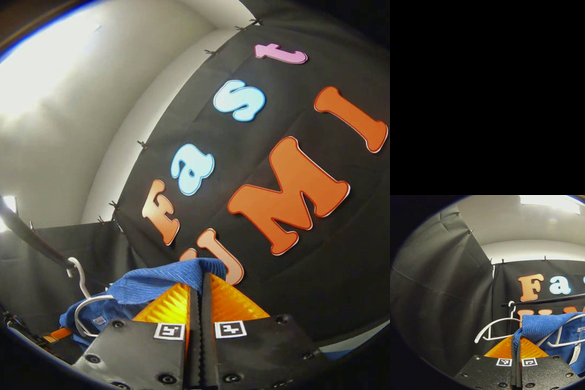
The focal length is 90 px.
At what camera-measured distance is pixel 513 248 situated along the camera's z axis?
1.83m

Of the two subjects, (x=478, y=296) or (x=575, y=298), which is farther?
(x=478, y=296)

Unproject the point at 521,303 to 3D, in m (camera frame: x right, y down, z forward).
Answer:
(0.147, 0.054, 0.356)

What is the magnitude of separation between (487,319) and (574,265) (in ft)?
4.30

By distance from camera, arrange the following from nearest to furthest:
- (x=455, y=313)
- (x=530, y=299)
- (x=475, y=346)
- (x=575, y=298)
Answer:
(x=575, y=298)
(x=455, y=313)
(x=475, y=346)
(x=530, y=299)

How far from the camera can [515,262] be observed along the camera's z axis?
3.573ft

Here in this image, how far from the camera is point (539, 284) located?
30.95 inches

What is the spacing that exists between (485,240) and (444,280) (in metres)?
2.49

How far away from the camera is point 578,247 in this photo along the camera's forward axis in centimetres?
101.0

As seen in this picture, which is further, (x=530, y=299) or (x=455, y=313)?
(x=530, y=299)

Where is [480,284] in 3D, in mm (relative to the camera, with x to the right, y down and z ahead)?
(-75, -87, 878)

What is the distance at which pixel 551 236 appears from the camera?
1421mm

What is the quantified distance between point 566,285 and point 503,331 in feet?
2.93

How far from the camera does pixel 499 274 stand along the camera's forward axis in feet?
3.68

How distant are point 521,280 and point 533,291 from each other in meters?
0.21

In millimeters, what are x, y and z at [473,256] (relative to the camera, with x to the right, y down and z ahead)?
(-150, -365, 727)

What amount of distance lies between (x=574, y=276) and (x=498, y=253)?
181.0cm

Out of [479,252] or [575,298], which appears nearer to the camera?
[575,298]

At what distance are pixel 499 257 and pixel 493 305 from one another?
145.4cm

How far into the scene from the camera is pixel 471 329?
0.65m

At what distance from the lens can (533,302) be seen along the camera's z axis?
1.018 ft

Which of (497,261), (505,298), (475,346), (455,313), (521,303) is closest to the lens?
(521,303)

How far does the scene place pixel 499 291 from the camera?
1.02m
